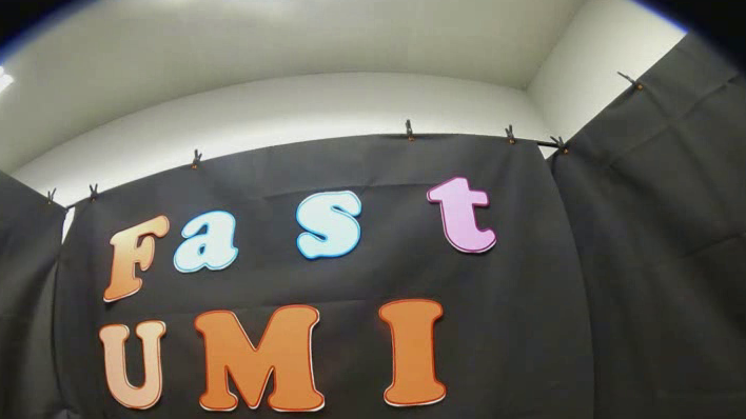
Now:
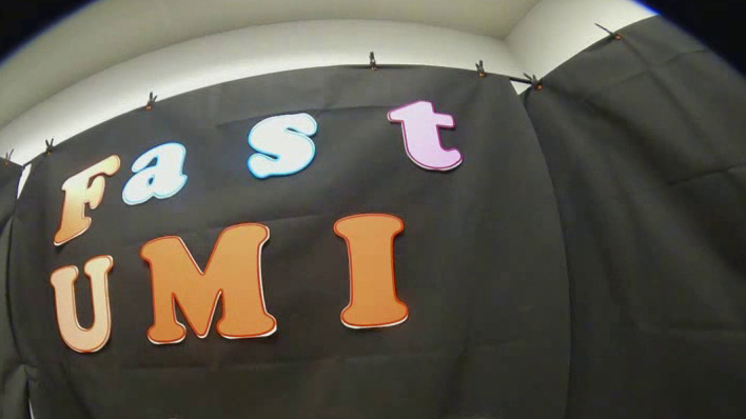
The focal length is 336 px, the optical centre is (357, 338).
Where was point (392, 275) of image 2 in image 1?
[432, 357]
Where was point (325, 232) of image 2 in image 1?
[370, 316]
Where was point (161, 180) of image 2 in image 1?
[212, 250]
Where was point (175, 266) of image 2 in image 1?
[228, 340]
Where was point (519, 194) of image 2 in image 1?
[548, 272]
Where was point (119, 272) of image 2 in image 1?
[172, 338]
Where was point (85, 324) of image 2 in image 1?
[136, 383]
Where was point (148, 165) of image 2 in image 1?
[198, 232]
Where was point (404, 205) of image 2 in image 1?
[443, 289]
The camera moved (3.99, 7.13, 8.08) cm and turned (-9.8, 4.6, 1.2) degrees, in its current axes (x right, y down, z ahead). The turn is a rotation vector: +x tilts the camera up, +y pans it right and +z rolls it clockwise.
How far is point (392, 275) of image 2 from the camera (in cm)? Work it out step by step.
Same point in image 1: (432, 357)
Lens distortion: too large to triangulate
Depth: about 76.8 cm
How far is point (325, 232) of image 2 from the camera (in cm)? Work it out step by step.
Same point in image 1: (370, 316)
Lens distortion: too large to triangulate
Depth: about 75.3 cm
